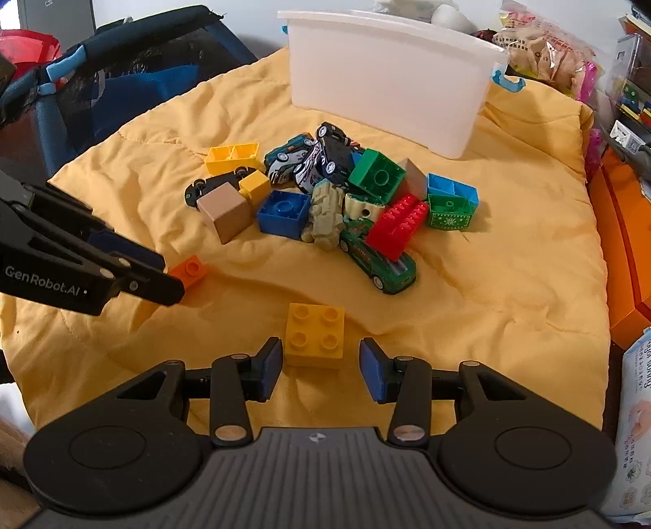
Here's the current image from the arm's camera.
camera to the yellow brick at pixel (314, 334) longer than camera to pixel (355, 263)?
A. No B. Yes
A.
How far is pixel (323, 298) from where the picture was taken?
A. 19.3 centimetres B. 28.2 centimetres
A.
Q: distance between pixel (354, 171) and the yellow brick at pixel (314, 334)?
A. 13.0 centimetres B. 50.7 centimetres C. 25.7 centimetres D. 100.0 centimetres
A.
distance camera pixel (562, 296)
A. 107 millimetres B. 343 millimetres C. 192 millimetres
C.
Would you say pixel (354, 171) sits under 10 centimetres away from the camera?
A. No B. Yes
A.
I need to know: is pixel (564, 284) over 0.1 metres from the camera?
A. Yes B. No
A.
